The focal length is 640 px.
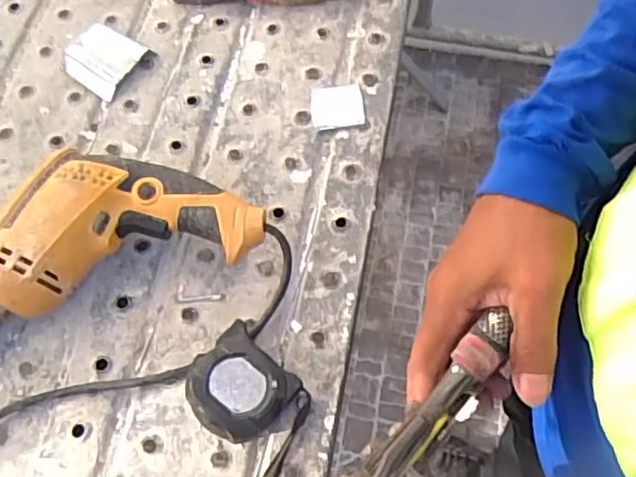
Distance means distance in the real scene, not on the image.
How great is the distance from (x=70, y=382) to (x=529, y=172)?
0.36 metres

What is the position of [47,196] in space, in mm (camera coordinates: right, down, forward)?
(-198, -31, 466)

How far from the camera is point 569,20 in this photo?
1.53m

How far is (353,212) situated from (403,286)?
3.128 feet

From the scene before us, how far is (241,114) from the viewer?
58.1 centimetres

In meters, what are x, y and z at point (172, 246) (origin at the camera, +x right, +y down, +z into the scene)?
(-0.119, 0.006, 0.520)

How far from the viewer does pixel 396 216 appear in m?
1.56

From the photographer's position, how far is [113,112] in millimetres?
585

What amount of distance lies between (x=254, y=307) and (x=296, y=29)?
288 mm

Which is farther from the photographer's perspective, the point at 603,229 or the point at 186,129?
the point at 186,129

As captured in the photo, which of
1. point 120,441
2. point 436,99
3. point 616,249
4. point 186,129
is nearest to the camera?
point 616,249

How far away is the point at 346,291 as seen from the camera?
0.51 metres

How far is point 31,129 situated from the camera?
575mm

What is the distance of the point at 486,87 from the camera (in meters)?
1.73

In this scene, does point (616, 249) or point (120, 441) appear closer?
point (616, 249)

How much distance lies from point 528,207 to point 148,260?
0.31 metres

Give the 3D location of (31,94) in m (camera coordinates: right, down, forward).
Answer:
(-0.267, -0.135, 0.591)

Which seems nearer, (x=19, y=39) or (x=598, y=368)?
(x=598, y=368)

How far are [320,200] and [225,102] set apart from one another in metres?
0.14

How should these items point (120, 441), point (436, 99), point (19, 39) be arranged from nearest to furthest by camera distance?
point (120, 441) → point (19, 39) → point (436, 99)

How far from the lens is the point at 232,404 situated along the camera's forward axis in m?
0.43

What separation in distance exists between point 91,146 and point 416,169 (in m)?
1.15

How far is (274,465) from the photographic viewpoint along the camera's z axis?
44.7cm
